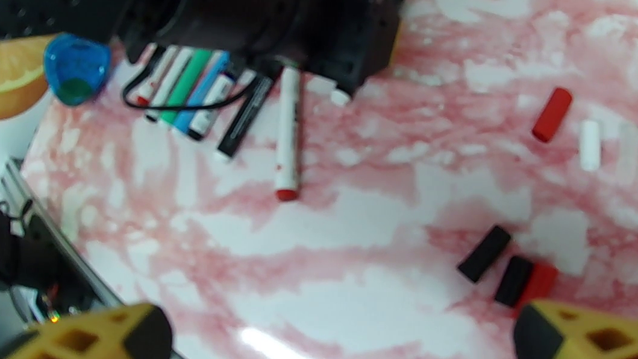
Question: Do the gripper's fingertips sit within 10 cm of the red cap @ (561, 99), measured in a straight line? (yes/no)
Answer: no

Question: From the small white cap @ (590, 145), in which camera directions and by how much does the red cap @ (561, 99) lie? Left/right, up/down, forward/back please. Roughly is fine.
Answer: left 1 cm, up 3 cm and forward 2 cm

